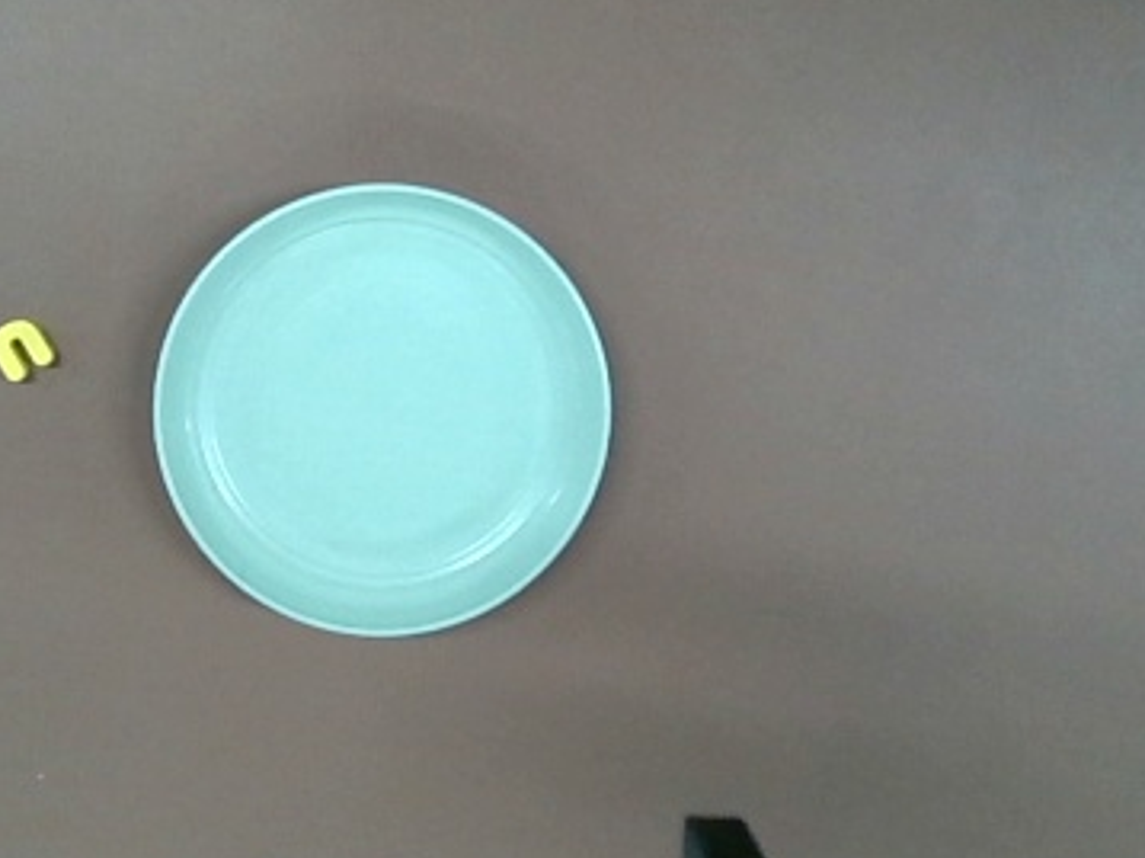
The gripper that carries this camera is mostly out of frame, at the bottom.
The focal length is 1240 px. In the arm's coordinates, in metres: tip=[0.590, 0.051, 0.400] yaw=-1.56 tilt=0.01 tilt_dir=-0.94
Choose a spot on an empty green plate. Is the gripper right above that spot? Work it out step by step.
Empty green plate: pixel (379, 408)
Where the gripper would land: (370, 428)
Gap right in the image ≈ 0.004 m
Gap up in the image ≈ 0.010 m
Image right, in the arm's axes = (cos(yaw), sin(yaw)) = (cos(-1.56), sin(-1.56)) = (0.011, -1.000)
Image up, in the arm's axes = (-sin(yaw), cos(yaw)) = (1.000, 0.011)
Move = gap right * image right + gap up * image up = 0.004 * (0.011, -1.000) + 0.010 * (1.000, 0.011) = (0.010, -0.004) m
New position = tip + move = (0.590, 0.051) + (0.010, -0.004) = (0.600, 0.047) m
Length of the move = sqrt(0.010^2 + (-0.004)^2) = 0.011 m
Lined up (within 0.02 m)? 0.011 < 0.02, so yes
